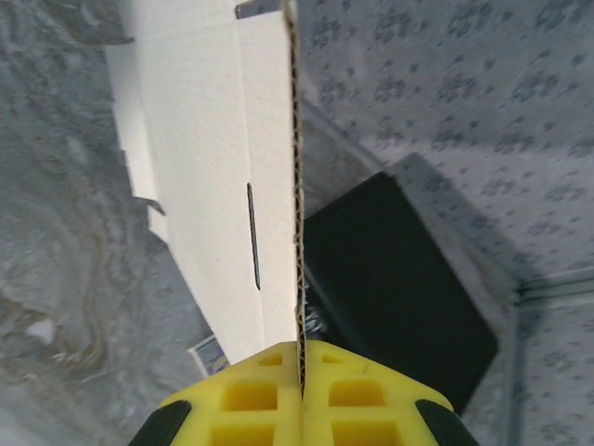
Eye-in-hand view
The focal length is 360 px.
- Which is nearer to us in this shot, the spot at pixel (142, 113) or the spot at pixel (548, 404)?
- Looking at the spot at pixel (142, 113) and the spot at pixel (548, 404), what sits nearer the lens is the spot at pixel (142, 113).
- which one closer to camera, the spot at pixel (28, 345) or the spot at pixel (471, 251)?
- When the spot at pixel (28, 345) and the spot at pixel (471, 251) are compared by distance to the camera, the closer is the spot at pixel (28, 345).
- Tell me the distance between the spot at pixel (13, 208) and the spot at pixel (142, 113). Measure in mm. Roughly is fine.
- As the crow flies, the spot at pixel (13, 208) to the spot at pixel (142, 113) is 159 mm.
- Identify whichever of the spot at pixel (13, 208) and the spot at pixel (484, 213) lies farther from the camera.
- Comparing how far the spot at pixel (13, 208) and the spot at pixel (484, 213) are from the camera, the farther is the spot at pixel (484, 213).
